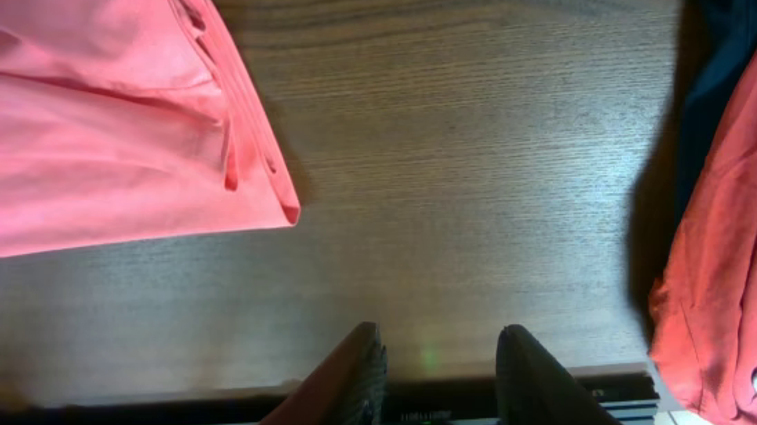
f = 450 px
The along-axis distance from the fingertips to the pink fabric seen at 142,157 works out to 17cm.
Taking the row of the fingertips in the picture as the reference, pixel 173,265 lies above it.
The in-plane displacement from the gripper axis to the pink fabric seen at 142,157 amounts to 18cm to the left and 3cm down.
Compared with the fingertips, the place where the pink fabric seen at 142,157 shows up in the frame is higher.
